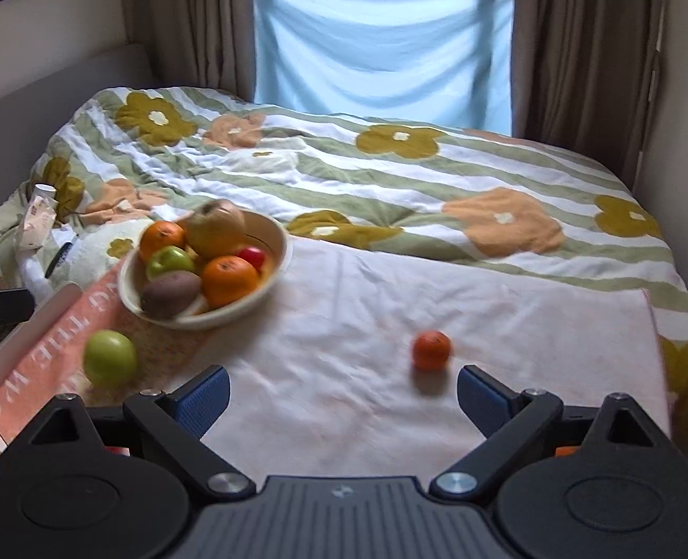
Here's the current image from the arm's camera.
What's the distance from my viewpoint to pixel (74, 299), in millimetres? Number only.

386

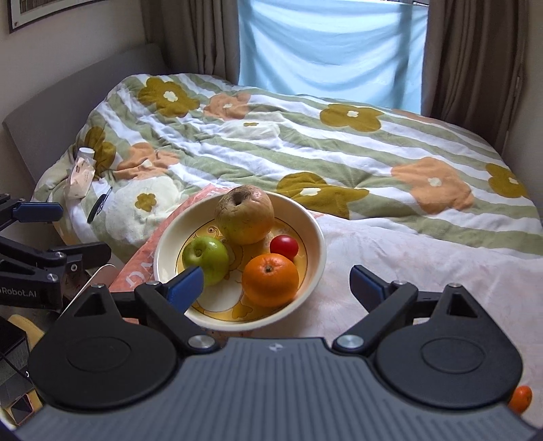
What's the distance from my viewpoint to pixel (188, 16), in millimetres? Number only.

1107

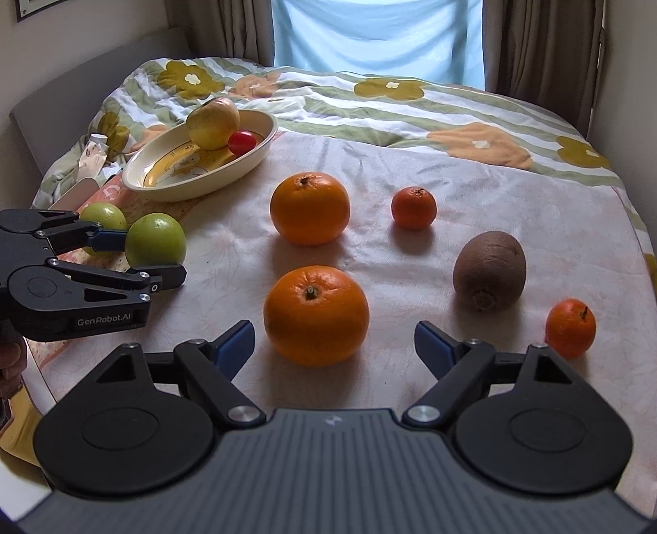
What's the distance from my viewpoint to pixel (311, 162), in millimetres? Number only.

323

